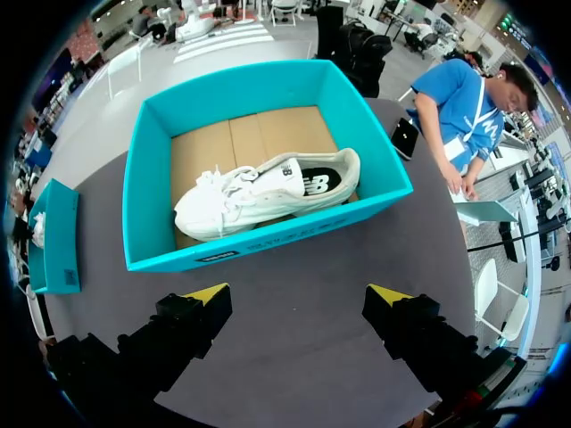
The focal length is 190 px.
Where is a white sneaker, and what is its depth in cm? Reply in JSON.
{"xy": [294, 183], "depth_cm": 22.4}
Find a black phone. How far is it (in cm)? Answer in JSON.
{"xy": [405, 134], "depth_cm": 41.4}
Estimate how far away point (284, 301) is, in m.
0.29
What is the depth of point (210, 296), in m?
0.09
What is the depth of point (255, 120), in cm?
36.2
